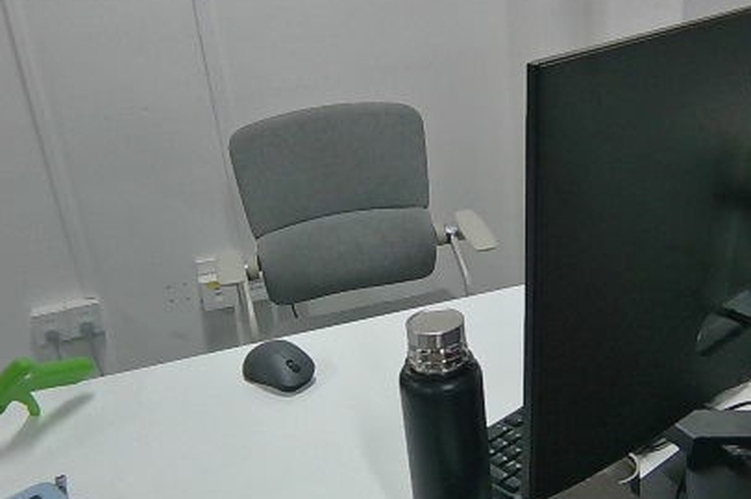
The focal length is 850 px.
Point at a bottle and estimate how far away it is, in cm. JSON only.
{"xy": [444, 416], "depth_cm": 69.2}
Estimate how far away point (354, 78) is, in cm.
231.8
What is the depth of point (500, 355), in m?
1.086
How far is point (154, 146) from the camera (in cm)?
220.2
